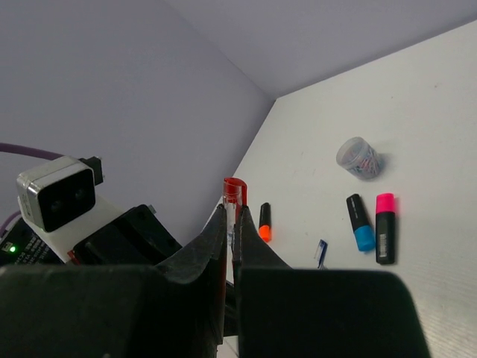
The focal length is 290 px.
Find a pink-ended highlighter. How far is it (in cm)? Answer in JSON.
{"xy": [384, 201], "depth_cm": 42.5}
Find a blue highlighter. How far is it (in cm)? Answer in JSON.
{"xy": [363, 231], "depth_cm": 42.5}
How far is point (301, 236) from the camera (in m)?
0.545
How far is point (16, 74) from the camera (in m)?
0.705
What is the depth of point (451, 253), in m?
0.335
